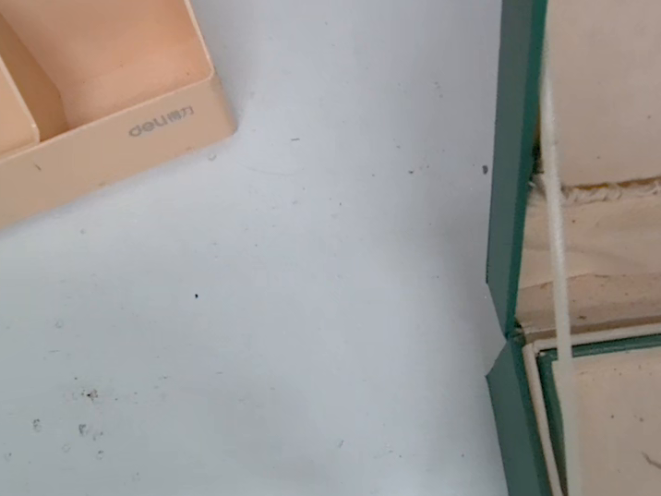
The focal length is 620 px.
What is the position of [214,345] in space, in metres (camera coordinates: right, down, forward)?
(-0.053, 0.043, 0.287)

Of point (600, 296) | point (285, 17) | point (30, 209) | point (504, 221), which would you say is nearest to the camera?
point (504, 221)

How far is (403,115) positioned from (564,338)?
15.4cm

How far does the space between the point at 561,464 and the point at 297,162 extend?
0.603 feet

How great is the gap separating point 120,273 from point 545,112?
8.59 inches

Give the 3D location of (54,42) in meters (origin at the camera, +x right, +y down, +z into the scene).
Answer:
(-0.134, -0.092, 0.315)

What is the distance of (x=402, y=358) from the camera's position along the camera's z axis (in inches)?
10.83

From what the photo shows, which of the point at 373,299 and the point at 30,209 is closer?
the point at 373,299

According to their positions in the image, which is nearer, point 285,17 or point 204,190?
point 204,190

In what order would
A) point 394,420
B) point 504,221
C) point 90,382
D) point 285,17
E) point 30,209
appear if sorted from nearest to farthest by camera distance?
point 504,221 → point 394,420 → point 90,382 → point 30,209 → point 285,17

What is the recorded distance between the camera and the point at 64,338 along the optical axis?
295mm

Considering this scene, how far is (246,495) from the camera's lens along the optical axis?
0.259 metres

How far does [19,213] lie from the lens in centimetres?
31.2

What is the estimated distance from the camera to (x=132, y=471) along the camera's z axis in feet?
0.878

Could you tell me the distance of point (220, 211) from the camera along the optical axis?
313 mm

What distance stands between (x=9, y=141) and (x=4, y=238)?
46mm

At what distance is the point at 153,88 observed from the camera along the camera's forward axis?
33.6 cm

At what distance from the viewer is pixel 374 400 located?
0.883 ft

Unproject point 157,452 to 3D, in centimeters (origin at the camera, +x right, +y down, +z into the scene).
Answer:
(-7.6, 8.5, 27.0)

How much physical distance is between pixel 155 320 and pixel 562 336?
183mm

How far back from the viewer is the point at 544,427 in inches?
8.04

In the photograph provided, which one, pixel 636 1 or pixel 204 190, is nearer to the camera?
pixel 636 1

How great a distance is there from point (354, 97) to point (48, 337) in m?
0.188
